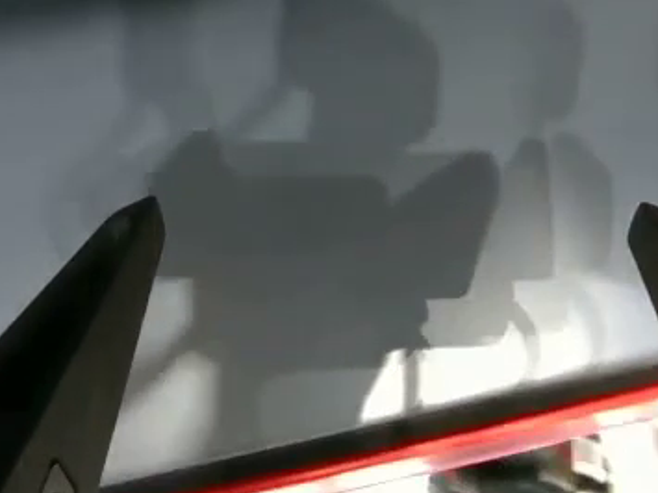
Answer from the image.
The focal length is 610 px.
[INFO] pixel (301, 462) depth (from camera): 18.8 centimeters
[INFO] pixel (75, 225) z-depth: 18.5 centimeters
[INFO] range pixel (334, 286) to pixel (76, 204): 8.0 centimeters
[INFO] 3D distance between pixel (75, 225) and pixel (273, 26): 8.3 centimeters
